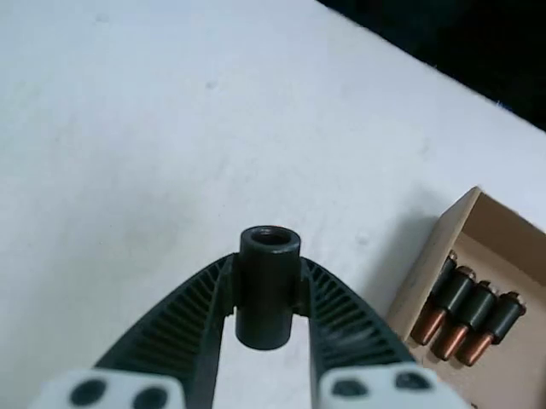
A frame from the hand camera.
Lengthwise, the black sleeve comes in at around 43 mm.
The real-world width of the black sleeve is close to 20 mm.
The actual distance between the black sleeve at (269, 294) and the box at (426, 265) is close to 197 mm.
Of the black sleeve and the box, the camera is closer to the black sleeve.
